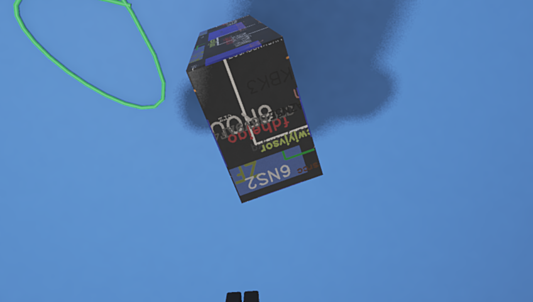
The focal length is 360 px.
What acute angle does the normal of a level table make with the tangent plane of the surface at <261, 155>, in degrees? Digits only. 90
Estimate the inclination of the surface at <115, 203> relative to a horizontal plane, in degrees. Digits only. 0
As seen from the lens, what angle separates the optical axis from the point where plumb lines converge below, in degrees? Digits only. 25
